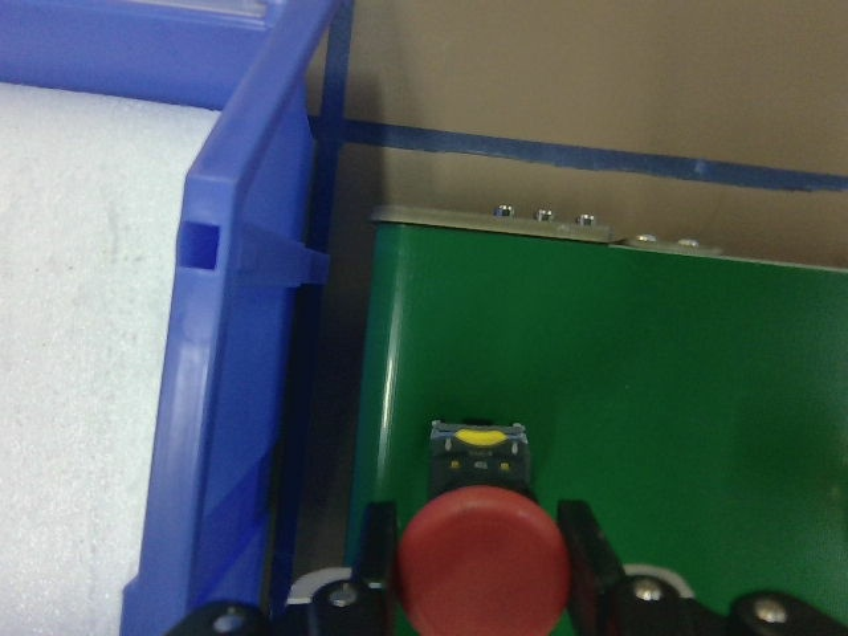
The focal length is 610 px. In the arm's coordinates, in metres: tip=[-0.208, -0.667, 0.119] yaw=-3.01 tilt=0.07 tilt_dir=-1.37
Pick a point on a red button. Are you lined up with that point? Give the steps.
Red button: at (481, 553)
Spot straight below the gripper: (475, 540)
Gap right in the image ≈ 0.001 m
Gap up in the image ≈ 0.004 m
Image right, in the arm's axes = (cos(yaw), sin(yaw)) = (cos(-3.01), sin(-3.01)) = (-0.991, -0.131)
Image up, in the arm's axes = (-sin(yaw), cos(yaw)) = (0.131, -0.991)
Move = gap right × image right + gap up × image up = 0.001 × (-0.991, -0.131) + 0.004 × (0.131, -0.991) = (0.000, -0.004) m
New position = tip + move = (-0.208, -0.667) + (0.000, -0.004) = (-0.208, -0.671) m
Distance to move = √(0.000² + (-0.004)²) = 0.004 m
Lined up (within 0.02 m)? 0.004 < 0.02, so yes
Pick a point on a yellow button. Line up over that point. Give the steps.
Yellow button: at (478, 437)
Spot straight below the gripper: (475, 540)
Gap right in the image ≈ 0.003 m
Gap up in the image ≈ 0.022 m
Image right, in the arm's axes = (cos(yaw), sin(yaw)) = (cos(-3.01), sin(-3.01)) = (-0.991, -0.131)
Image up, in the arm's axes = (-sin(yaw), cos(yaw)) = (0.131, -0.991)
Move = gap right × image right + gap up × image up = 0.003 × (-0.991, -0.131) + 0.022 × (0.131, -0.991) = (0.000, -0.022) m
New position = tip + move = (-0.208, -0.667) + (0.000, -0.022) = (-0.208, -0.689) m
Distance to move = √(0.000² + (-0.022)²) = 0.022 m
Lined up before moving (within 0.02 m)? 0.022 ≥ 0.02, so no
